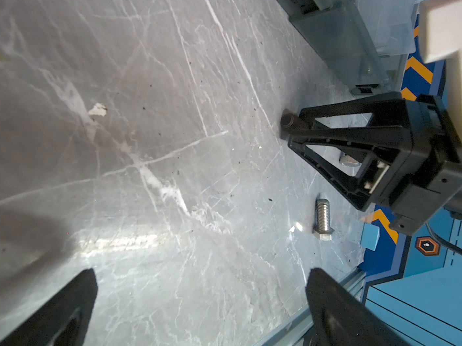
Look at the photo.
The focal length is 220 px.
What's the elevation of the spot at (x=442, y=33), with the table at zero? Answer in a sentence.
Relative to the table, the height of the spot at (x=442, y=33) is 9.8 cm.
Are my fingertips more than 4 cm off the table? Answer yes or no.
Yes
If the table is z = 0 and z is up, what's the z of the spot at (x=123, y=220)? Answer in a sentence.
Measured up from the table, the spot at (x=123, y=220) is at 0.0 cm.
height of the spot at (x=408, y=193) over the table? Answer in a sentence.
Measured up from the table, the spot at (x=408, y=193) is at 9.7 cm.
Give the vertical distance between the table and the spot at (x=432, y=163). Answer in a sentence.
The spot at (x=432, y=163) is 10.5 cm above the table.
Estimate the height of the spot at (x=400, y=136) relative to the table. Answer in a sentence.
The spot at (x=400, y=136) is 8.7 cm above the table.
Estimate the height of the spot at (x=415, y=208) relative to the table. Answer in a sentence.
Measured up from the table, the spot at (x=415, y=208) is at 10.1 cm.
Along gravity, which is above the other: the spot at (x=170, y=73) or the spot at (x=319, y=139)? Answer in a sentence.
The one that's higher is the spot at (x=319, y=139).
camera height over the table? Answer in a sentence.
The camera is 11.3 cm above the table.
